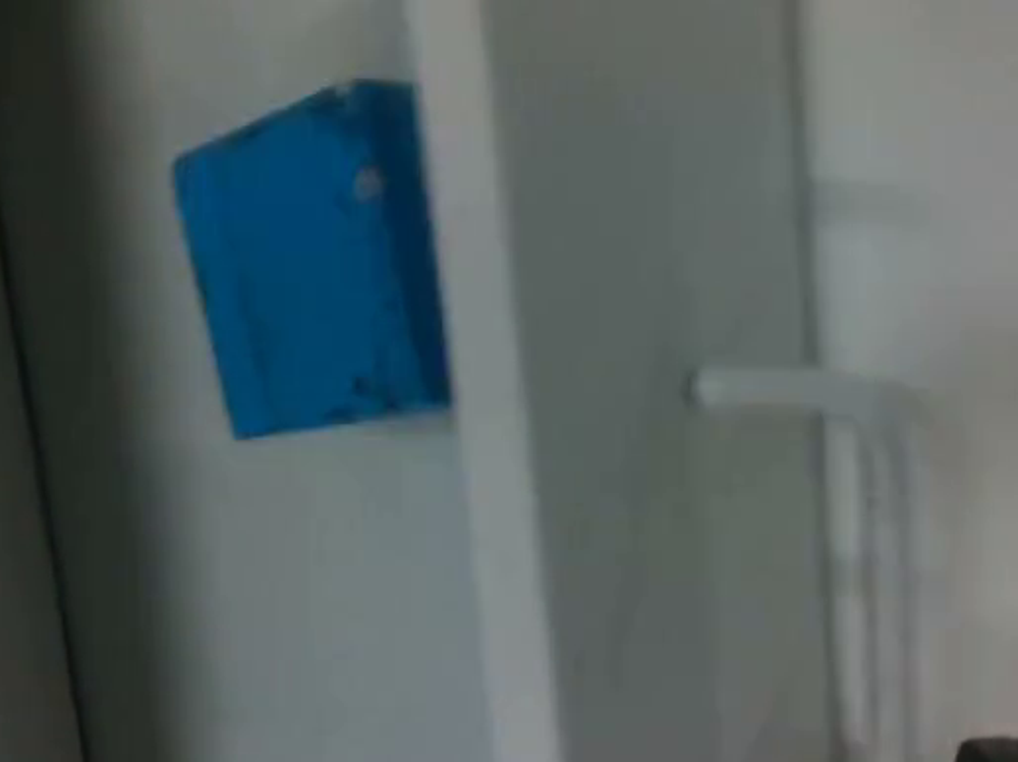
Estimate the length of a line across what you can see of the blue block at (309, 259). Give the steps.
Physical span ≈ 5.2 cm
Edges: (289, 107), (332, 427)
Span in pixels = √((332 − 289)² + (427 − 107)²) = 323 px
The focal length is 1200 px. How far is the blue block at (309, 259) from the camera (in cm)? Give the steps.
Distance = focal length × physical span ÷ span in pixels = 1200 × 5.2 ÷ 323 = 19.3 cm
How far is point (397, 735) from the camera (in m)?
0.290
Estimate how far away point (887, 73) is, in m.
0.188
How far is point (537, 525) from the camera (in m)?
0.158
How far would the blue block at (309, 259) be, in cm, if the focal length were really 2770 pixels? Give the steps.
Distance = focal length × physical span ÷ span in pixels = 2770 × 5.2 ÷ 323 = 44.6 cm
